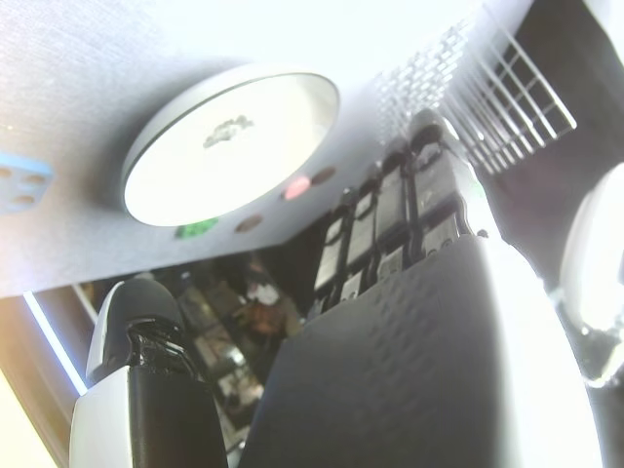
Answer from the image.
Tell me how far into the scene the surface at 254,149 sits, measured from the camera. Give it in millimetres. 285 millimetres
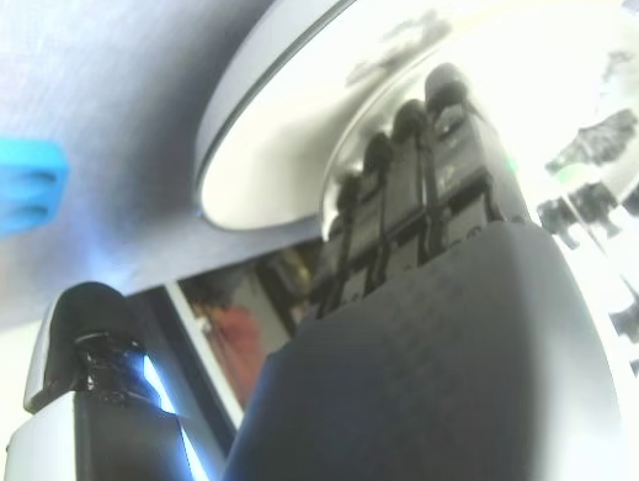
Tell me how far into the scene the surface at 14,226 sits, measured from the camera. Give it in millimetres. 130 millimetres
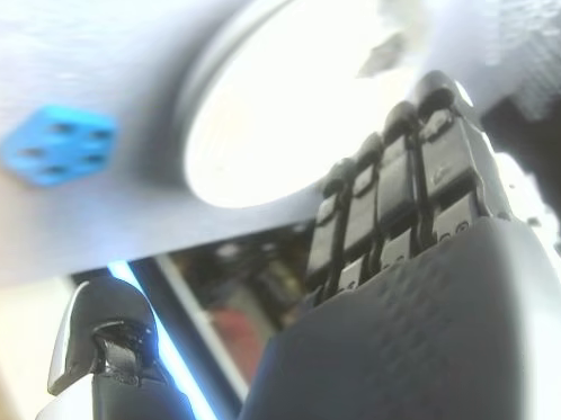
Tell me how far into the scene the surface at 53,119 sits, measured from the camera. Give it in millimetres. 181 millimetres
